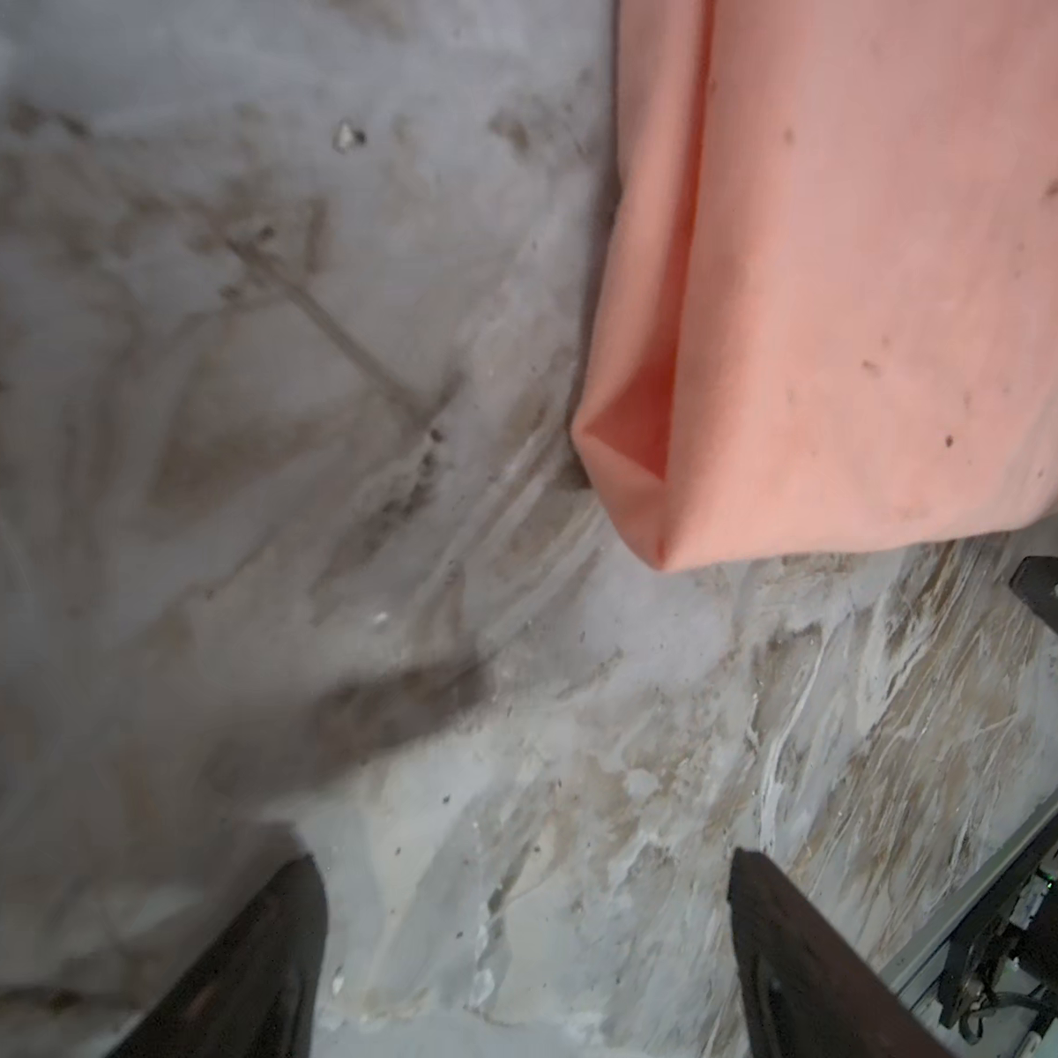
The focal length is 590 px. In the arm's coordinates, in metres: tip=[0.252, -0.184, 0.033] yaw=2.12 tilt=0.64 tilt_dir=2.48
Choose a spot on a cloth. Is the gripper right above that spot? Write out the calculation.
Cloth: at (915, 182)
Spot straight below the gripper: (452, 810)
Offset right in the image ≈ 0.078 m
Offset up in the image ≈ 0.106 m
Image right, in the arm's axes = (cos(yaw), sin(yaw)) = (cos(2.12), sin(2.12)) = (-0.522, 0.853)
Image up, in the arm's axes = (-sin(yaw), cos(yaw)) = (-0.853, -0.522)
Move = offset right × image right + offset up × image up = 0.078 × (-0.522, 0.853) + 0.106 × (-0.853, -0.522) = (-0.131, 0.011) m
Target = tip + move = (0.252, -0.184) + (-0.131, 0.011) = (0.121, -0.173) m
Length of the move = √((-0.131)² + 0.011²) = 0.131 m
Lined up (within 0.02 m)? 0.131 ≥ 0.02, so no
